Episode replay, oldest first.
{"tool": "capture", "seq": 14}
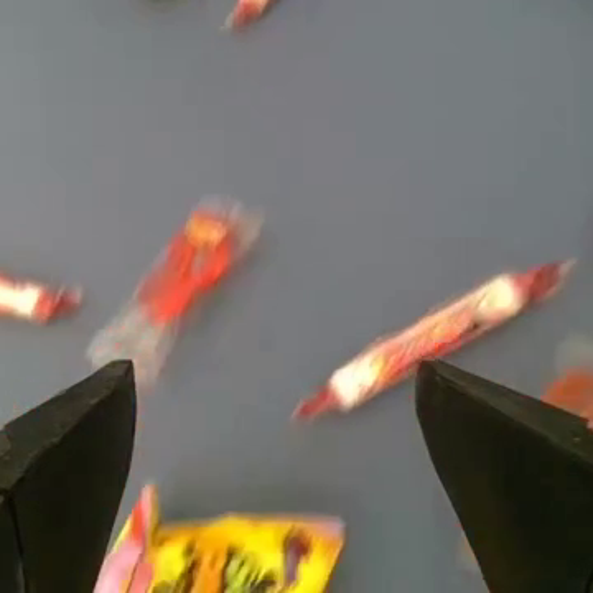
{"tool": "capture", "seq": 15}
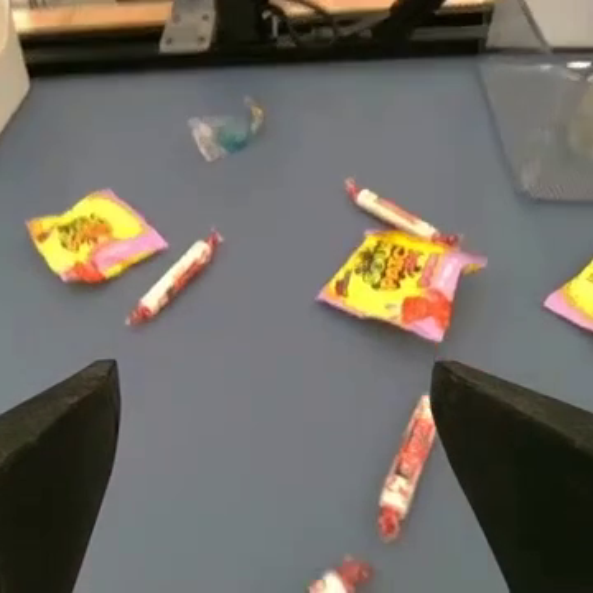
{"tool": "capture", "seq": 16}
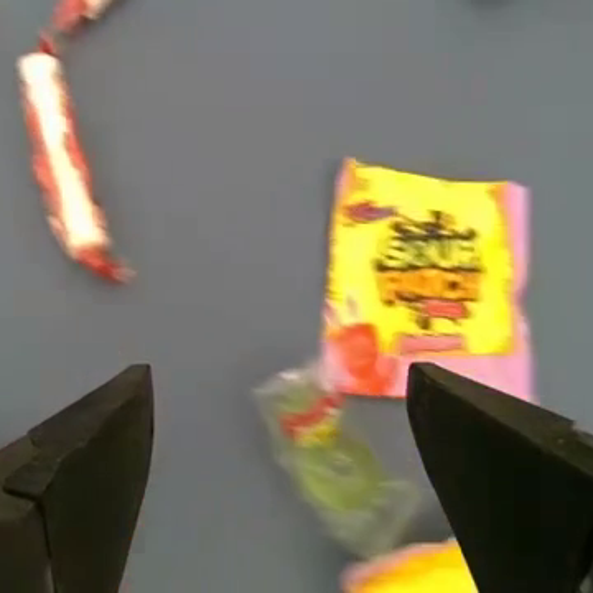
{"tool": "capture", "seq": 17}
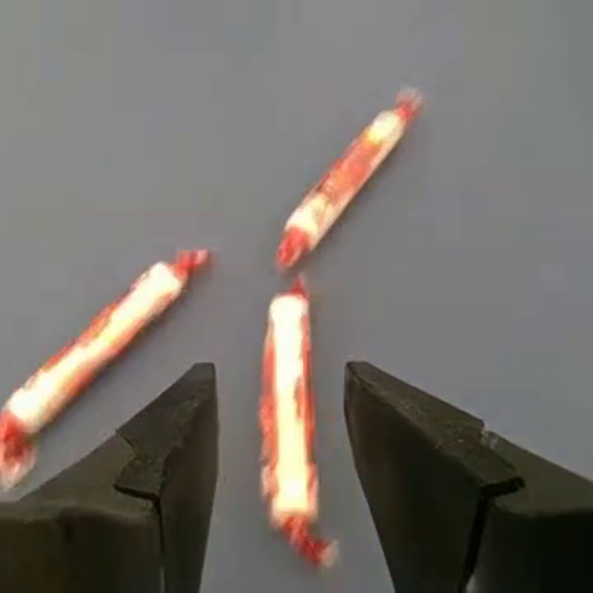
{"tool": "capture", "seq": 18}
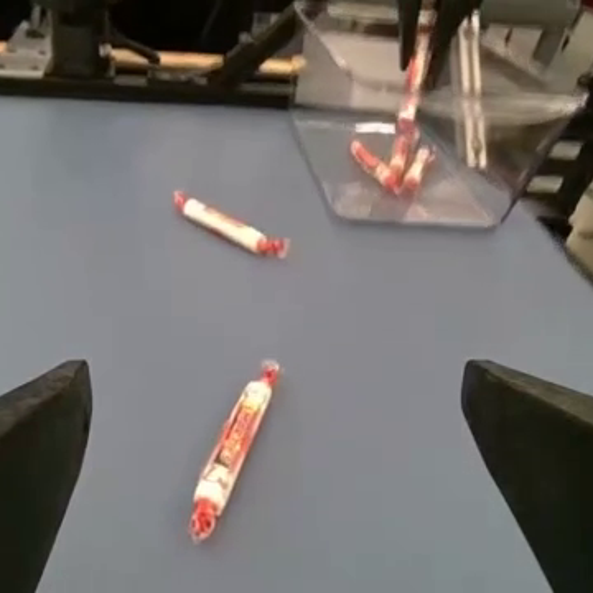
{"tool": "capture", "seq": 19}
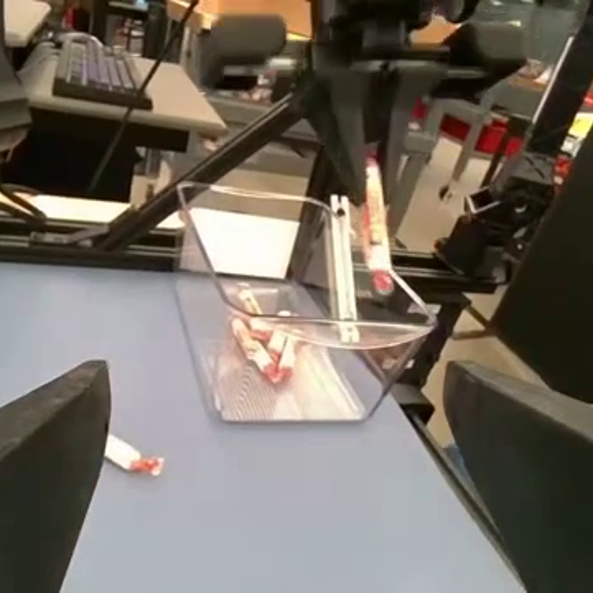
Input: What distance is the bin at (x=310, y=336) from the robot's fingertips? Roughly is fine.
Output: About 8in straight-line.
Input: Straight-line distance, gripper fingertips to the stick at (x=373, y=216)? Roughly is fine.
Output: About 9in straight-line.
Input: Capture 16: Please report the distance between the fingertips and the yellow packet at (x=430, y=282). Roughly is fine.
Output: About 4in.
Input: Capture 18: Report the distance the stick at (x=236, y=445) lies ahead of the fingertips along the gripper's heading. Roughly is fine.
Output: Around 3in forward.
